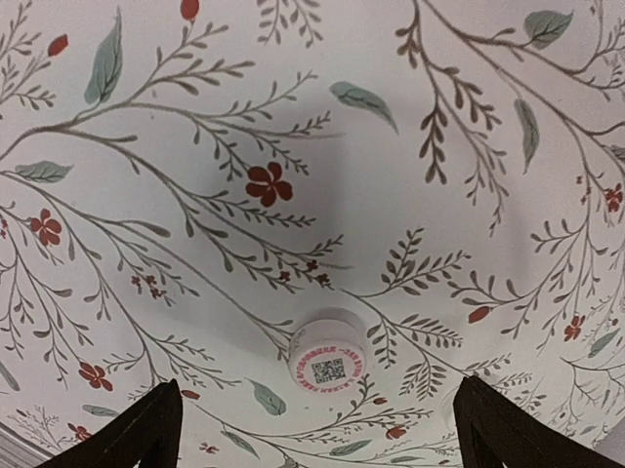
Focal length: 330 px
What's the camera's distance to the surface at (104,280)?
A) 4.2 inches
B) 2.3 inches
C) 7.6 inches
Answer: A
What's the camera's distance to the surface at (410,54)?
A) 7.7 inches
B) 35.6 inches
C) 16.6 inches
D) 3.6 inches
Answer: D
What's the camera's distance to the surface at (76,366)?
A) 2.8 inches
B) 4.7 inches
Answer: B
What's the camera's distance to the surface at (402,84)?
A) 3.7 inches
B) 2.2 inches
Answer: A
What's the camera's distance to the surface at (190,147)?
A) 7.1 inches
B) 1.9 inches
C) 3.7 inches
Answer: C
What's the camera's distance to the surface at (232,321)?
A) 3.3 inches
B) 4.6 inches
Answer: B
